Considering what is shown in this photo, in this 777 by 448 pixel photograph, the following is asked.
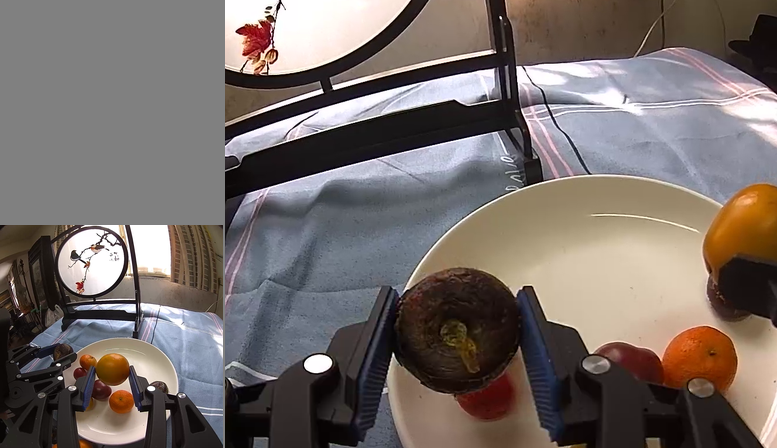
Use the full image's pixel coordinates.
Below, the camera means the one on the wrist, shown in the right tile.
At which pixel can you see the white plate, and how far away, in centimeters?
(579, 245), 25.6 centimeters

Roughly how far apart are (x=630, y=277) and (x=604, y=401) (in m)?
0.177

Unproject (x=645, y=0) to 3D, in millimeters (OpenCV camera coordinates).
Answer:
(465, -665, 882)

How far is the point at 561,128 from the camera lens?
0.404 metres

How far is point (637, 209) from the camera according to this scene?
0.261 meters

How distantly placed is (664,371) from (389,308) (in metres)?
0.140

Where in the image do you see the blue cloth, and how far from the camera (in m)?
(286, 245), 0.278 m

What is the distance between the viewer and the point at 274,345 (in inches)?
8.15

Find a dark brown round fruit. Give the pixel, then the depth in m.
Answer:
[459, 330], 0.103 m

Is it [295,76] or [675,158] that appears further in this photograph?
[675,158]

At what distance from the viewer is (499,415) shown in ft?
0.538

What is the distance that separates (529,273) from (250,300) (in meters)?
0.219

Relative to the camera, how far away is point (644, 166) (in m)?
0.336

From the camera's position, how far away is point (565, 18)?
92.0 centimetres

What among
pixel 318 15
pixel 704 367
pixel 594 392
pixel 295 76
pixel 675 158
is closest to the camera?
pixel 594 392

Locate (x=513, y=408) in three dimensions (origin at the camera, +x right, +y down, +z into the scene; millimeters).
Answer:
(9, 98, 174)

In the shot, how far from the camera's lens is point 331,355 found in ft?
0.271

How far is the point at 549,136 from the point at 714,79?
34.0 cm

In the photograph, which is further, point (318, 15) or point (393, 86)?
point (393, 86)

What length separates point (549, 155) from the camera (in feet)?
1.198
